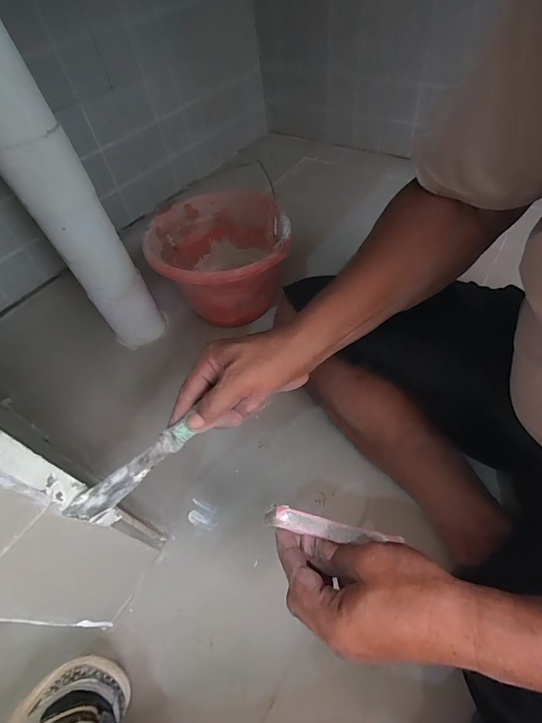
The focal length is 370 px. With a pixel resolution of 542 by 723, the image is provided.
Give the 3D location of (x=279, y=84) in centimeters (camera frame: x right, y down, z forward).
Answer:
(2.9, -77.5, 106.8)

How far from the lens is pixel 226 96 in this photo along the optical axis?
1024mm

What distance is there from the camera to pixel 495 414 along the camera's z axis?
472mm

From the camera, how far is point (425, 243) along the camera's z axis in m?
0.351

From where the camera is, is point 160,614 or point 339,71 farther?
point 339,71

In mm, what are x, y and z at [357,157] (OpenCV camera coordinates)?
(254, -585, 1071)

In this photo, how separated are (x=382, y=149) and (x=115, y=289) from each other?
876 mm

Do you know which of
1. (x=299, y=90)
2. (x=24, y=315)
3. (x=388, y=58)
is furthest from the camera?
(x=299, y=90)

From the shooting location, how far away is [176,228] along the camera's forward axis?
0.705m

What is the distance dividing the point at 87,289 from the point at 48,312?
0.328m

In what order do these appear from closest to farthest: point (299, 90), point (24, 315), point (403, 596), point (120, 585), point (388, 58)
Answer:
point (403, 596) < point (120, 585) < point (24, 315) < point (388, 58) < point (299, 90)

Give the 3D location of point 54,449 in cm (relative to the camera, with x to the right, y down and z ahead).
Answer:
(-33.1, 13.7, 58.5)

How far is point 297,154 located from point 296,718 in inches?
49.37

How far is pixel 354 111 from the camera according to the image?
1034 millimetres

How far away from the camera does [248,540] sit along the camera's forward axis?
1.553 feet

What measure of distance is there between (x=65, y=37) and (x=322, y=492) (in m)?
0.933

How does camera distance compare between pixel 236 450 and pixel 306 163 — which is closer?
pixel 236 450

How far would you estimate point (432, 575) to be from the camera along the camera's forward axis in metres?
0.234

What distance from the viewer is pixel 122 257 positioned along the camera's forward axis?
0.596 metres

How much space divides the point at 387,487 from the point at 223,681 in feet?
0.968

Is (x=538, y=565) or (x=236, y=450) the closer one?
(x=538, y=565)

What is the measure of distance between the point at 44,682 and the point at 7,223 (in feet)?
2.350

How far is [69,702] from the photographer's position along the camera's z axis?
33.1 centimetres
